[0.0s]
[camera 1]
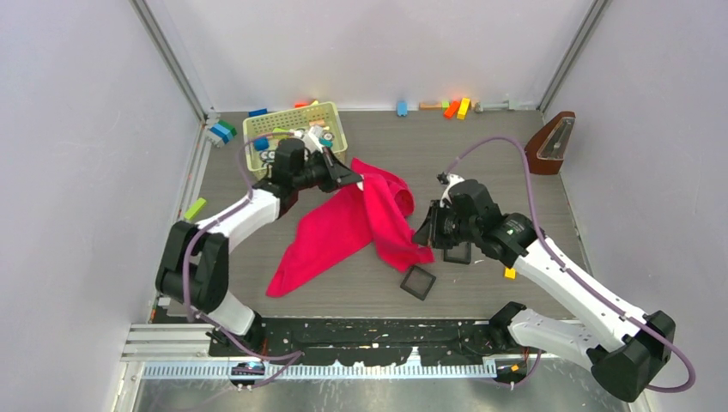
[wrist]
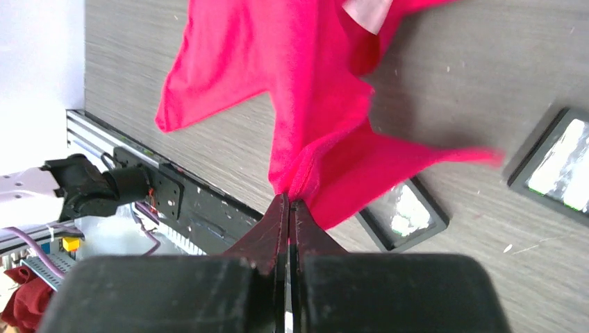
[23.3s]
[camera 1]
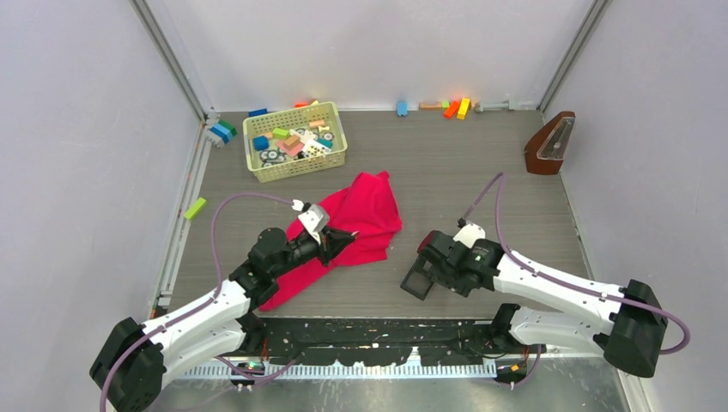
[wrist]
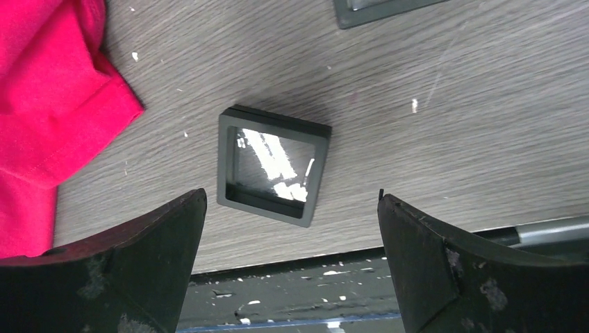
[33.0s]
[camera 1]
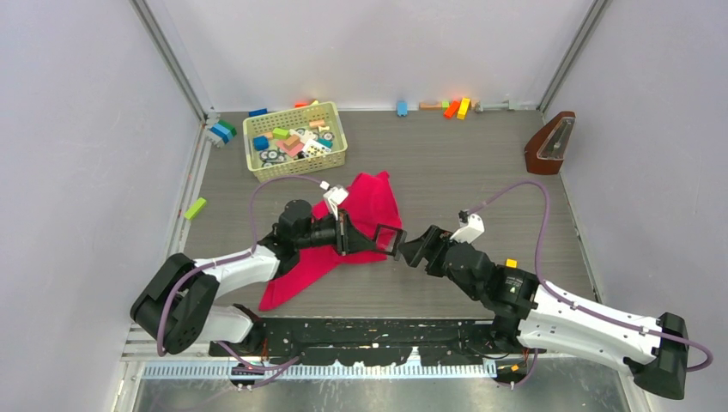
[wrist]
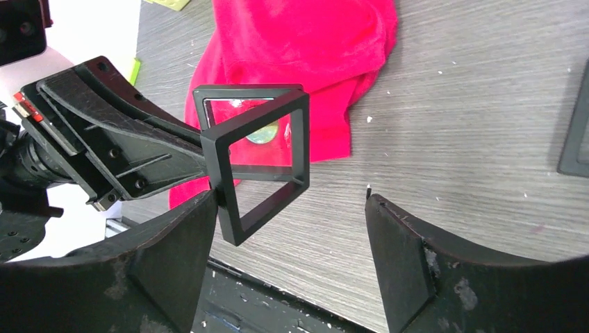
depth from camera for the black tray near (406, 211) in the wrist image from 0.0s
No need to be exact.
I'd say 0.30m.
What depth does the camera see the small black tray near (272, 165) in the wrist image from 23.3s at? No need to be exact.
The small black tray near (272, 165) in the wrist image from 23.3s sits about 0.21m away.
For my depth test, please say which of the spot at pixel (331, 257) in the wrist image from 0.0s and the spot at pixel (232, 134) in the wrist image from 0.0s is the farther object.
The spot at pixel (232, 134) in the wrist image from 0.0s, I'd say.
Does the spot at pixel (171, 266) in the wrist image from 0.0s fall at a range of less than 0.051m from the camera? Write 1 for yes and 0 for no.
1
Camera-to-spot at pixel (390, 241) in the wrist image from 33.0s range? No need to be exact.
Looks like 0.11m.
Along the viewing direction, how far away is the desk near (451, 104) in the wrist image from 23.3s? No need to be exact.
The camera is 0.17m from the desk near (451, 104) in the wrist image from 23.3s.
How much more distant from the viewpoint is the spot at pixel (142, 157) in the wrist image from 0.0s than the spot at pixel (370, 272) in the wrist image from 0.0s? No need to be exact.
The spot at pixel (142, 157) in the wrist image from 0.0s is 0.50m farther back.
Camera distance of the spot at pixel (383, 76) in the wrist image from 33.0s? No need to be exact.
It's about 0.27m away.
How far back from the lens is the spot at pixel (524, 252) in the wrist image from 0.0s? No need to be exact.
That's 0.25m.
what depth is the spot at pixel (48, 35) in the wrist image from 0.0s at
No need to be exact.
0.59m.
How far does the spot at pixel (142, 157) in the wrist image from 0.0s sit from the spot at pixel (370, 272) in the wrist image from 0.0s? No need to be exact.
Straight line: 0.57m.
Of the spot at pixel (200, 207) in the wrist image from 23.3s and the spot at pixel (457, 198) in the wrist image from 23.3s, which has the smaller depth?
Closer: the spot at pixel (200, 207) in the wrist image from 23.3s
